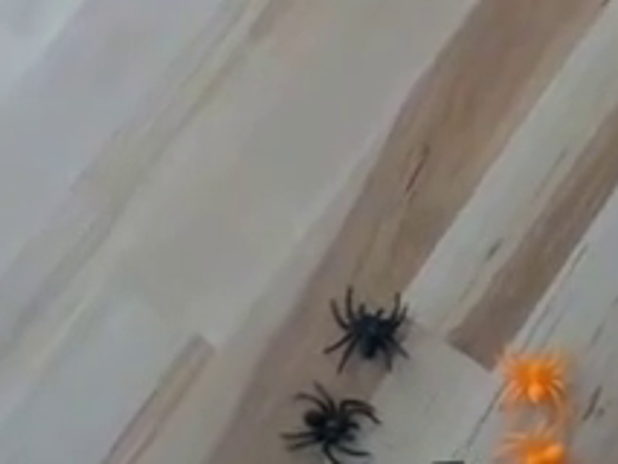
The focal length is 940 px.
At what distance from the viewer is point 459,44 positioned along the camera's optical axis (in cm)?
38.0

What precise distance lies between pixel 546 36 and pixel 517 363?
0.437ft

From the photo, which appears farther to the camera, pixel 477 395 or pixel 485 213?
pixel 485 213

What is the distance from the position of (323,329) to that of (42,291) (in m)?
0.109

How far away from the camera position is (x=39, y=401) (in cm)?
36.4

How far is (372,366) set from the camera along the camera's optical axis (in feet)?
1.124

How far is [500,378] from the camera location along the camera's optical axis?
33.2 centimetres

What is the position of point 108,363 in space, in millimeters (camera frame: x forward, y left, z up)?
(363, 72, -50)

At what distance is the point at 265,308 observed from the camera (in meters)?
0.358

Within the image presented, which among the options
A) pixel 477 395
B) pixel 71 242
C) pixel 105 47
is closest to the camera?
pixel 477 395

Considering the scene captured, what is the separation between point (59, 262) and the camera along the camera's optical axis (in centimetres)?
38.1

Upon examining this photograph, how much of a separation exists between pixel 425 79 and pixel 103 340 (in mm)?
158

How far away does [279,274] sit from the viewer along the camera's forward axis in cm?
36.2

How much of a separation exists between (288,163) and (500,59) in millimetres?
93

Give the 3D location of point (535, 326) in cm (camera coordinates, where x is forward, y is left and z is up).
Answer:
(33.5, -8.3, -3.4)

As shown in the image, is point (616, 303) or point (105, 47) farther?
point (105, 47)

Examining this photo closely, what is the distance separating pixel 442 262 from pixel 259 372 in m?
0.079

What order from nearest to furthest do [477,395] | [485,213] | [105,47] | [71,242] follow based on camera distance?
[477,395]
[485,213]
[71,242]
[105,47]

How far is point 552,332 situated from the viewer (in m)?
0.334

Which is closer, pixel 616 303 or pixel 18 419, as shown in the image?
pixel 616 303

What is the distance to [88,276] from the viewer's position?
0.376 metres

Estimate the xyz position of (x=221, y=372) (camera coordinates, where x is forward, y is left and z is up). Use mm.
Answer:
(353, 31, -52)
